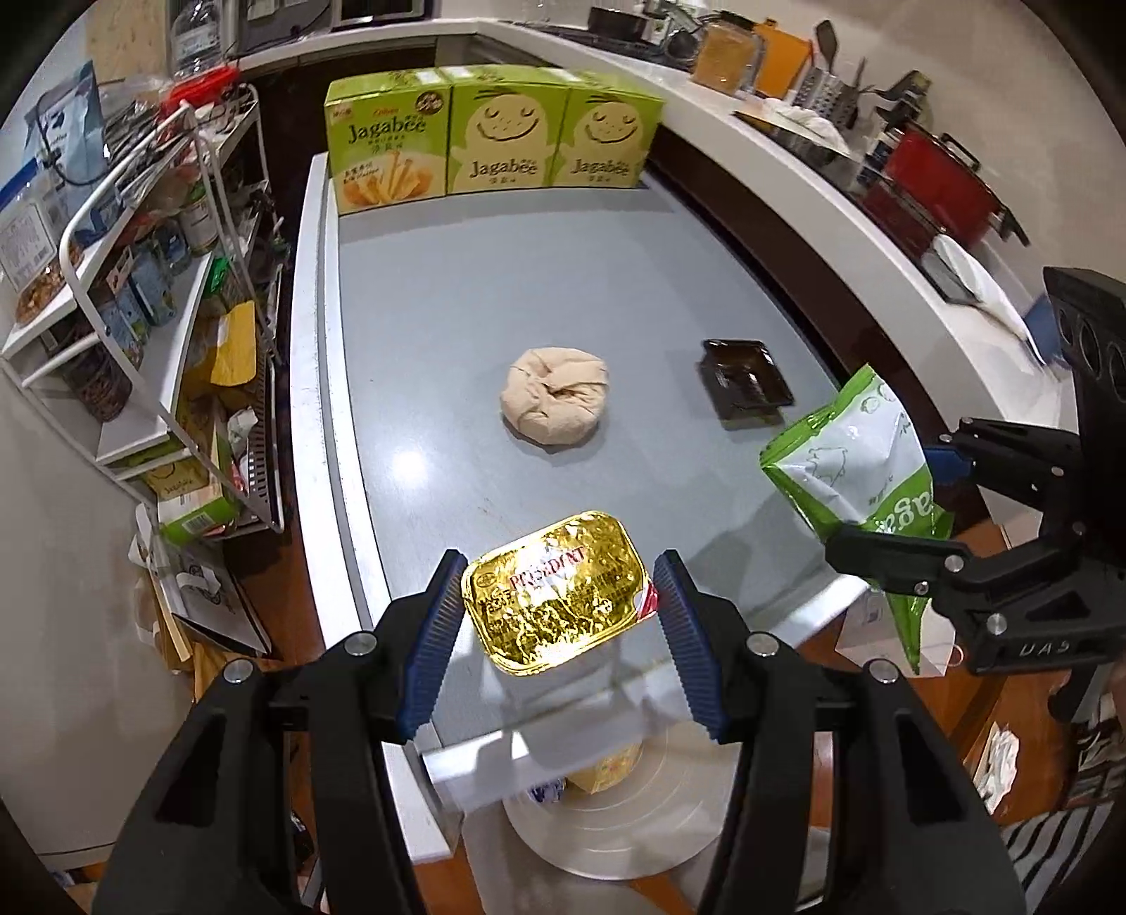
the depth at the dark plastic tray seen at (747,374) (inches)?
10.5 inches
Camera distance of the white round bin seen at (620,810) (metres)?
0.410 metres
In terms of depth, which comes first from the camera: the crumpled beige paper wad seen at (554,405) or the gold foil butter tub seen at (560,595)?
The gold foil butter tub
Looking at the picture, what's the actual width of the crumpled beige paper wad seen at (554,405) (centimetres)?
5.3 centimetres
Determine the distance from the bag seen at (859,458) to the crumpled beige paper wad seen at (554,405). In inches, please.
5.6 inches
